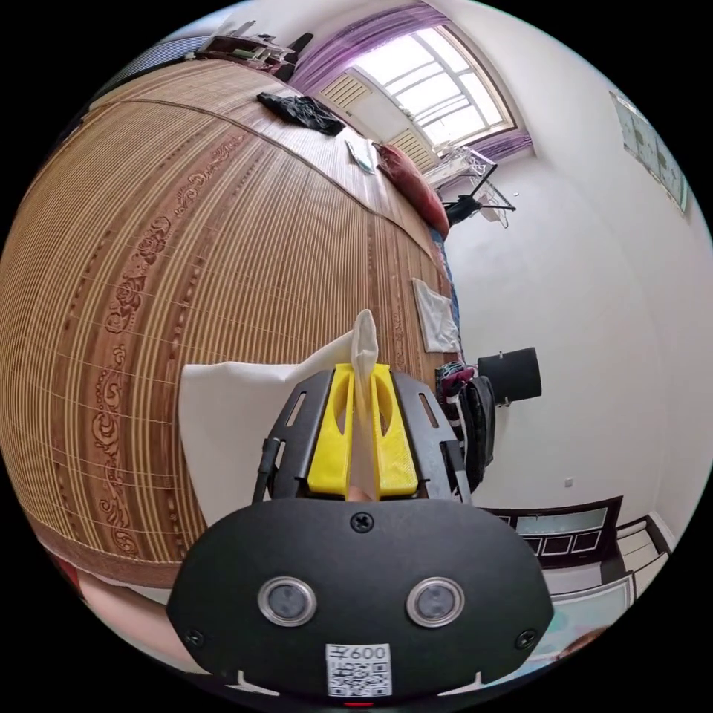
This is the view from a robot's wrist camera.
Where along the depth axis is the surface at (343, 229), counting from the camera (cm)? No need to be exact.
59cm
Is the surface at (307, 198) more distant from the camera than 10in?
Yes
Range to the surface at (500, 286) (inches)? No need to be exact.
106in
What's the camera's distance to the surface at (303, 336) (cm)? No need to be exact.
44cm
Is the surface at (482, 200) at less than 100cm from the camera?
No
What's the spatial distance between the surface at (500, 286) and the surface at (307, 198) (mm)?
3289mm
